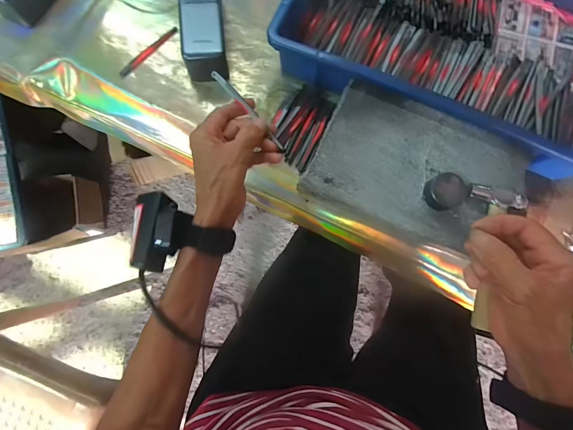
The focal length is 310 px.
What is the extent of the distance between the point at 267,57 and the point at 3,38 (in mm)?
367

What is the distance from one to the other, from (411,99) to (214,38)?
0.251m

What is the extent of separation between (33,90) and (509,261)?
23.62 inches

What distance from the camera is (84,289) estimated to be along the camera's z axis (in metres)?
0.881

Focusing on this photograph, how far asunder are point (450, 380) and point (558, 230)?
24.4 centimetres

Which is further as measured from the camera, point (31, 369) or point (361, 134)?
point (31, 369)

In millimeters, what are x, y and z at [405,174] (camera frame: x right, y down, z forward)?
(135, -46, 356)

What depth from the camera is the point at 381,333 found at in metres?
0.473

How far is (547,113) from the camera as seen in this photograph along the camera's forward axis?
1.288ft

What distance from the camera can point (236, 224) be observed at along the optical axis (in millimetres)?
948

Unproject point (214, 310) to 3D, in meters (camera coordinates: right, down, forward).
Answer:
(-0.203, 0.270, 0.886)

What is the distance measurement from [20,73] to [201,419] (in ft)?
1.689

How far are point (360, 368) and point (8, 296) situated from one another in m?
0.920

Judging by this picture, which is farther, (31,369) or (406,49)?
(31,369)

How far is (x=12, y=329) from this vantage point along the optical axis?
2.590 ft

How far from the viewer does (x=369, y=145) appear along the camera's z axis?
1.188 ft

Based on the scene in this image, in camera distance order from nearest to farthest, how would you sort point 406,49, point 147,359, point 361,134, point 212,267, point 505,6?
1. point 147,359
2. point 212,267
3. point 361,134
4. point 406,49
5. point 505,6

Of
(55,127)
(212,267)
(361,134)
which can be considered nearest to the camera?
(212,267)

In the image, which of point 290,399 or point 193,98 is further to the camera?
point 193,98

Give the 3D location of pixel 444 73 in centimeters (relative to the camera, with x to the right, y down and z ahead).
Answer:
(20.5, -18.4, 40.7)

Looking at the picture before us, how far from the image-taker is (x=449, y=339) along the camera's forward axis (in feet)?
1.462

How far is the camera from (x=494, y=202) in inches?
13.31

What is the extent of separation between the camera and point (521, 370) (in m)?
0.242
